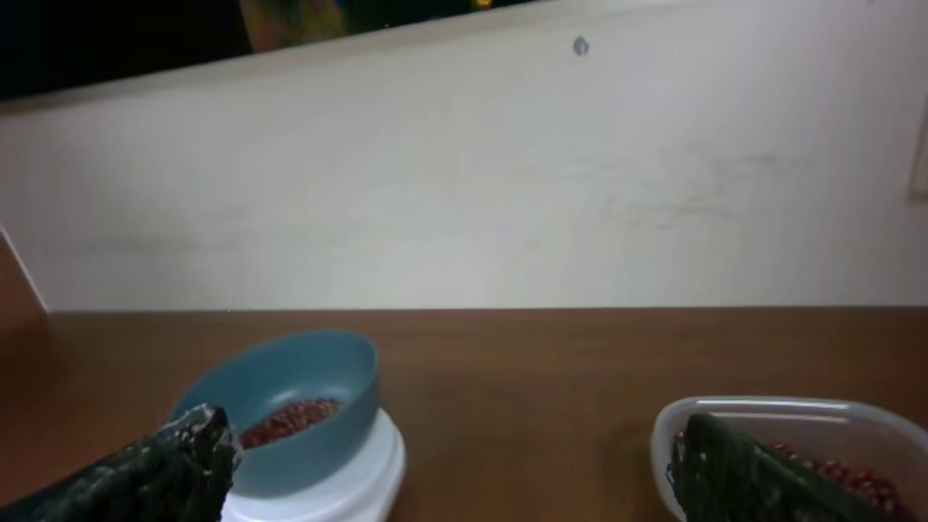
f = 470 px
Distance, please: fingertips to the scale at (353, 498). (Unit: centimetres) No need to be exact.
The scale at (353, 498) is 31 cm away.
Is the bowl at (313, 364) on the left or right of the gripper as seen in the photo?
That's left.
Determine the axial distance between the fingertips and the bowl at (313, 364). (Unit: centimetres) No need to be exact.
I'd say 31 cm.
